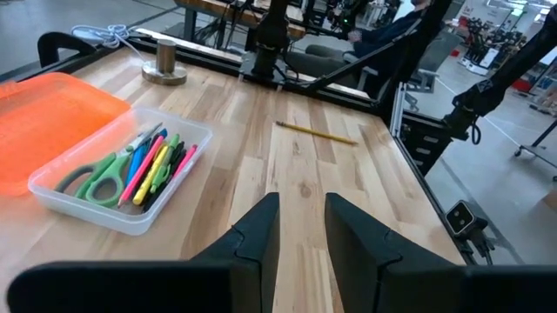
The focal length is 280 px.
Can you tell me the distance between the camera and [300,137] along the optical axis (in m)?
0.588

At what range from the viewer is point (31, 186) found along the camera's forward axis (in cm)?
28.4

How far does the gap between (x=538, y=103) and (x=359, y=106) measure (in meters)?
6.027

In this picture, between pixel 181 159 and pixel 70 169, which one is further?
pixel 181 159

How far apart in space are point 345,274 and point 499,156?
4.366 metres

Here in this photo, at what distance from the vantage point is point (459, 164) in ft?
9.775

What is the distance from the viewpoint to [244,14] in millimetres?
1628

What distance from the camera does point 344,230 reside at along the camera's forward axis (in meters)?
0.081

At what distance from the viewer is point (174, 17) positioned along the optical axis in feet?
13.039

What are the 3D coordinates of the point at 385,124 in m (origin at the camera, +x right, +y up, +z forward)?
(0.293, 0.095, 0.782)

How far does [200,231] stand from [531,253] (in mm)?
2665

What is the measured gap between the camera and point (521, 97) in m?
5.209

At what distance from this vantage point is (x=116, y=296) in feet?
0.114

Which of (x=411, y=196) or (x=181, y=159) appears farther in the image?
(x=411, y=196)

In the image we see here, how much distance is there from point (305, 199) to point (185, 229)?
0.184 m

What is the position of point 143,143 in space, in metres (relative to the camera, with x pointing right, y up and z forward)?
(-0.198, 0.022, 0.405)

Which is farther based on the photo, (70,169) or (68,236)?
(70,169)
